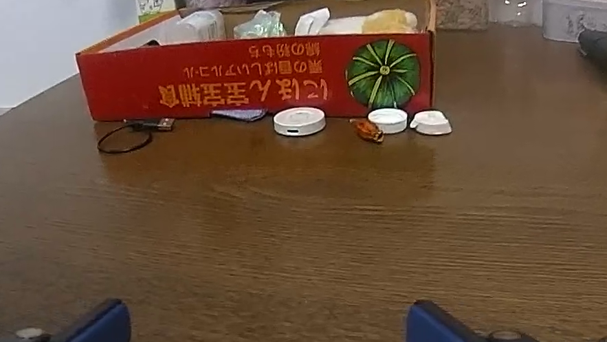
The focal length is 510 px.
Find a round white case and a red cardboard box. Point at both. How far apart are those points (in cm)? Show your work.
Round white case: at (300, 123), depth ≈ 39.3 cm
Red cardboard box: at (256, 92), depth ≈ 42.6 cm
Offset in the image plane ≈ 4.6 cm
Depth offset = 42.6 − 39.3 = 3.3 cm
Distance = √(offset in the image plane² + depth offset²) = √(4.6² + 3.3²) = 5.7 cm
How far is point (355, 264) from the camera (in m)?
0.25
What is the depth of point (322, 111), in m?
0.41
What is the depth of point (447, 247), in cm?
25.0
